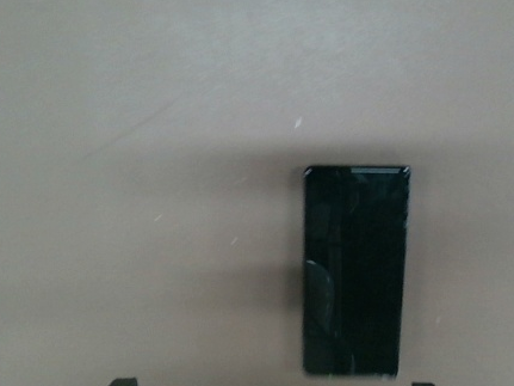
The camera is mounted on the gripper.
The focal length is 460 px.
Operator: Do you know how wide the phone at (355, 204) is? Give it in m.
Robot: 0.069 meters
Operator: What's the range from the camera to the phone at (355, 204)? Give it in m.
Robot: 0.313 meters
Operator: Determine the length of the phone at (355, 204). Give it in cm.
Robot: 15.5 centimeters
